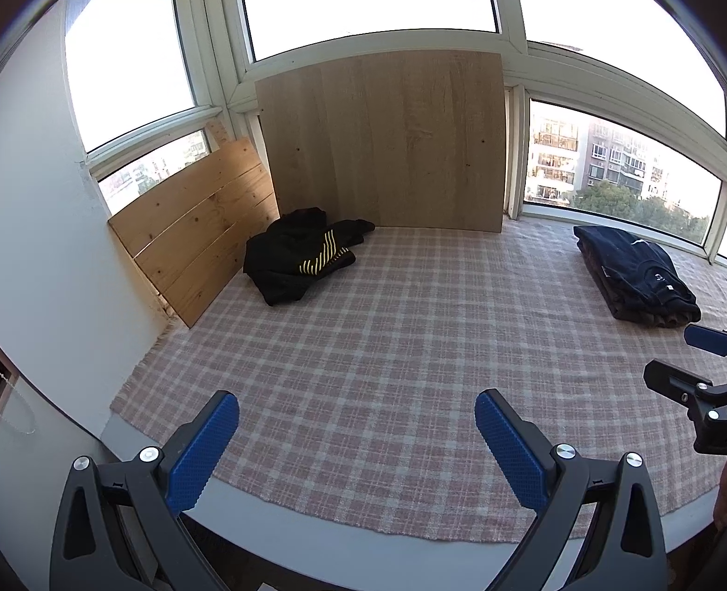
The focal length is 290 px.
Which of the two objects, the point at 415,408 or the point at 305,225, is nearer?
the point at 415,408

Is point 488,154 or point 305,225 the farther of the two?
point 305,225

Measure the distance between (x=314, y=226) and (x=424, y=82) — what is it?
0.396m

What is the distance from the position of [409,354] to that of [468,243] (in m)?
0.305

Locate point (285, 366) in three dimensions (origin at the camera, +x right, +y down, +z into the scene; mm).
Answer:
(-111, 101, 391)

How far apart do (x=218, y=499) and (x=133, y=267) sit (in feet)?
1.408

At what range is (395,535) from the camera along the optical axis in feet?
0.689

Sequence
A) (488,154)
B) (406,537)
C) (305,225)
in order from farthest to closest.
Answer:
(305,225)
(488,154)
(406,537)

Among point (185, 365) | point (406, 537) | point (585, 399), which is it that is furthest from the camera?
point (185, 365)

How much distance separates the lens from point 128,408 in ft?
1.141

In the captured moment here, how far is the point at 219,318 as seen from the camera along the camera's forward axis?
19.33 inches

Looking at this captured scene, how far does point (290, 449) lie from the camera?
29.6 centimetres

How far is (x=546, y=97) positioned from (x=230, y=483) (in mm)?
890

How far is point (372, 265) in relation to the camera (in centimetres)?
54.3

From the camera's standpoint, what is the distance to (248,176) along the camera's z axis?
643 millimetres

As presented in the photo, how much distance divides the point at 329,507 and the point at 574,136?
865mm

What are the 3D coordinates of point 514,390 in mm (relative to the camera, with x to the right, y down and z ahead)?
(193, 117, 313)

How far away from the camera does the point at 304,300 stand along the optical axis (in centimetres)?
49.3

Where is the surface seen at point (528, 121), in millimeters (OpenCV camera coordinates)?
(366, -392, 474)

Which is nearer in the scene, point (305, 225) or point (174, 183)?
point (174, 183)

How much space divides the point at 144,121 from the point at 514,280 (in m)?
0.838

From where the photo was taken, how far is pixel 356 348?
401 mm

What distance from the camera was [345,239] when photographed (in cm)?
58.0
